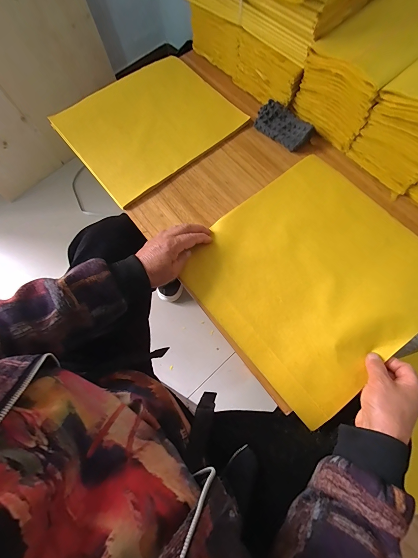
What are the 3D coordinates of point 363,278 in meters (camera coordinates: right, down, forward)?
(0.231, -0.001, 0.402)

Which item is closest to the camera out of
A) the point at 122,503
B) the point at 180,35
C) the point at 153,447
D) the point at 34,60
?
the point at 122,503

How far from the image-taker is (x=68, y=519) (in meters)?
0.175

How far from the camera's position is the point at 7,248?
1.078 m

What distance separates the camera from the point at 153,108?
0.541 meters

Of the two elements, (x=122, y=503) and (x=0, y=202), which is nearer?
(x=122, y=503)

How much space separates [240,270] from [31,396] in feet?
0.985

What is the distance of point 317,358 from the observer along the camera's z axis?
367mm

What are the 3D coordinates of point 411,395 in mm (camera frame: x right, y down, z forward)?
(235, 135, 311)

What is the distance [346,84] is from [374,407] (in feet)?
1.467

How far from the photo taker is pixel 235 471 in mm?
356

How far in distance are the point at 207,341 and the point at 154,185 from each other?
52.4cm

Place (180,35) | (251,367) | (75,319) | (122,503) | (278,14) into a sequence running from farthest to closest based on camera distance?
(180,35), (278,14), (251,367), (75,319), (122,503)

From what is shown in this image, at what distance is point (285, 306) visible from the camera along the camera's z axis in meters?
0.398

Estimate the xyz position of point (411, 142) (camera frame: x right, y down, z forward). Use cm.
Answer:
(29.4, -19.8, 39.1)

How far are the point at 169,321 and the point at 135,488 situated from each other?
2.133ft

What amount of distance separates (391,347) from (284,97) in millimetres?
460

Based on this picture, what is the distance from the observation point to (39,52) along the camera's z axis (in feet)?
2.808

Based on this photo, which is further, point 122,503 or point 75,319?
point 75,319

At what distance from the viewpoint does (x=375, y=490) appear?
25.2 centimetres

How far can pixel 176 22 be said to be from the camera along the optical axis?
1096 millimetres

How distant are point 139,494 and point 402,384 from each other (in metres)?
0.309

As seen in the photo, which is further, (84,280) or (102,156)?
(102,156)
